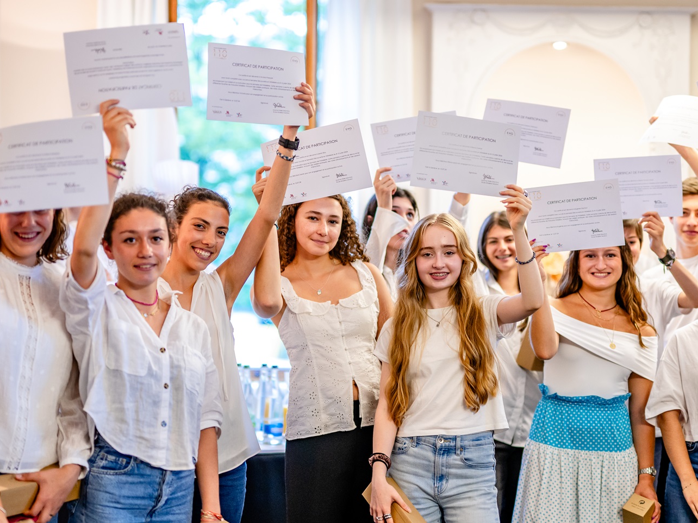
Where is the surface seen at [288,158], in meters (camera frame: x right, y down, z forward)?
(-0.18, -0.31, 2.31)

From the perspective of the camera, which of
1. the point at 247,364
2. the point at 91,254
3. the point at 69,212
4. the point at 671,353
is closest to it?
the point at 91,254

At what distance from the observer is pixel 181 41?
6.27 ft

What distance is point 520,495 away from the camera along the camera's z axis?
2.46 m

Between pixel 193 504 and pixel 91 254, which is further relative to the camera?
pixel 193 504

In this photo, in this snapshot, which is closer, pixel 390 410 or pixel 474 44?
pixel 390 410

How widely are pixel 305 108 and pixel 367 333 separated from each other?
74cm

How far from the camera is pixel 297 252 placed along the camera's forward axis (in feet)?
8.98

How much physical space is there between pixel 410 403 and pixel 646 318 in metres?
0.88

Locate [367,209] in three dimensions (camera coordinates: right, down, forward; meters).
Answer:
(0.08, -0.23, 3.40)

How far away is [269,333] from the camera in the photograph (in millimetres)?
5340

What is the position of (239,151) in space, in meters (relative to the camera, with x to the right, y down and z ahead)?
(-0.77, -0.78, 5.51)

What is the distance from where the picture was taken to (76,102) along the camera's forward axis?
1907 mm

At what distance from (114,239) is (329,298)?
819 millimetres

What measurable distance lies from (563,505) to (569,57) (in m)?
3.97

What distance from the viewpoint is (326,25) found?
5.24 meters

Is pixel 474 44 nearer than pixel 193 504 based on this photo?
No

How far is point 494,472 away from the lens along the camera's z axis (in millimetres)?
2385

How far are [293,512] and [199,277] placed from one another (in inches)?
31.4

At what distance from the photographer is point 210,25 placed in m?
5.41

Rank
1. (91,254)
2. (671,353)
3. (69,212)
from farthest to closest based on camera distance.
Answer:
(671,353) > (69,212) > (91,254)

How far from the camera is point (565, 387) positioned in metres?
2.48

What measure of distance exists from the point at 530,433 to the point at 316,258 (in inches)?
36.1
